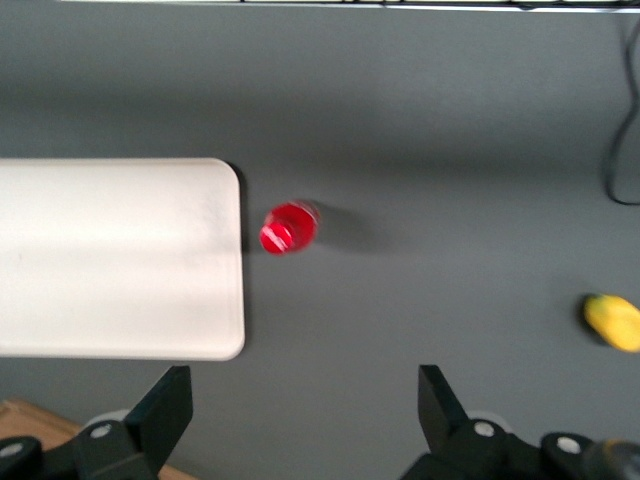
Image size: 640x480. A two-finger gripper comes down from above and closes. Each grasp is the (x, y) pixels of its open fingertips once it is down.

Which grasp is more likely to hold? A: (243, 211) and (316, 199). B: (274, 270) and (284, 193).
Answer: B

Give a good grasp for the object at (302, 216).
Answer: [[256, 193], [315, 268]]

